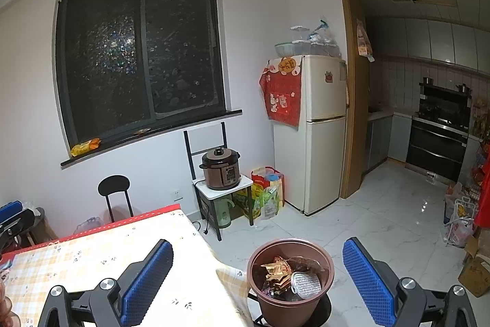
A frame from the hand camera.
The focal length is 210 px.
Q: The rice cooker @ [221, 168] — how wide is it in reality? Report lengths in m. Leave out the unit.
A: 0.266
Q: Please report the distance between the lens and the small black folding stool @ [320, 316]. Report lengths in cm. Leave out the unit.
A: 65.5
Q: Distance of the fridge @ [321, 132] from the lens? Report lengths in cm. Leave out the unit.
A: 159.1
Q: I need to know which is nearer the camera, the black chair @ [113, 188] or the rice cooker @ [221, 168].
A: black chair
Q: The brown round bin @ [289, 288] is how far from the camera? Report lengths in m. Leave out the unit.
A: 0.545
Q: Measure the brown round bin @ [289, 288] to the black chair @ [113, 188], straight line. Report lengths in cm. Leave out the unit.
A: 121.6
